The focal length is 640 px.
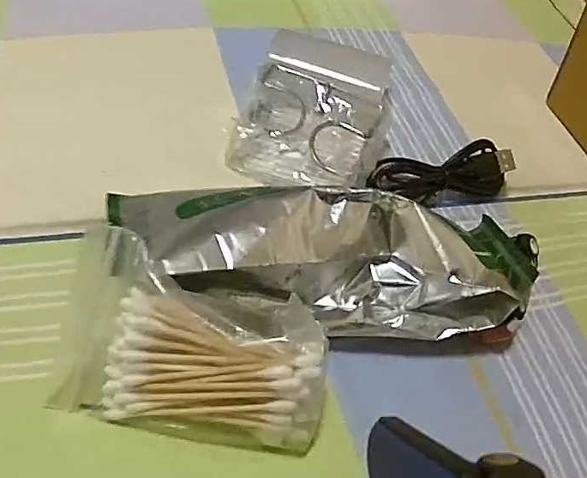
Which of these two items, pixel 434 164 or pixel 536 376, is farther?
pixel 434 164

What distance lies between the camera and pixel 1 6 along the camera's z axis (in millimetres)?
394

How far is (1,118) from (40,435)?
0.617ft

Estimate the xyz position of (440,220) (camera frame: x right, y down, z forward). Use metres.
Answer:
(0.065, -0.009, 0.276)

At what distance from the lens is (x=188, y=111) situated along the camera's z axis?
0.354 metres

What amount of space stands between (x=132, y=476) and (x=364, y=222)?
0.449 ft

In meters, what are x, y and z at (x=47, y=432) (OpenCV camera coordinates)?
(-0.089, 0.071, 0.216)

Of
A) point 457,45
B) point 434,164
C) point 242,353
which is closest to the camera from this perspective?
point 242,353

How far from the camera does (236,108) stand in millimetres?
363

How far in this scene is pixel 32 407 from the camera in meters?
0.221

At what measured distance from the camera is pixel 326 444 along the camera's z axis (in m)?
0.238

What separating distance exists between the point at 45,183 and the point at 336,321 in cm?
15.6

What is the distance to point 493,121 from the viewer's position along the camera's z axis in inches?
16.24

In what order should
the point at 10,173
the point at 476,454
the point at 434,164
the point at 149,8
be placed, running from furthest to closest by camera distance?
the point at 149,8 > the point at 434,164 > the point at 10,173 > the point at 476,454

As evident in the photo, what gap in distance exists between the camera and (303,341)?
0.218 meters

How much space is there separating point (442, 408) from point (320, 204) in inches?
3.93

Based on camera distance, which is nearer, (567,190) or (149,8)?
(567,190)

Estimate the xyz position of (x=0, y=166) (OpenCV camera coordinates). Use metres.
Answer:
(-0.146, -0.038, 0.297)

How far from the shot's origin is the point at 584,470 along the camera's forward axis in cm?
25.2

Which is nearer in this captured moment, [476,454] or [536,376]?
[476,454]

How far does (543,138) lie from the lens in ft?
1.363

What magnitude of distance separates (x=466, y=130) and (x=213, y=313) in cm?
24.8

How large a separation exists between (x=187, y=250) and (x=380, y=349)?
96 millimetres
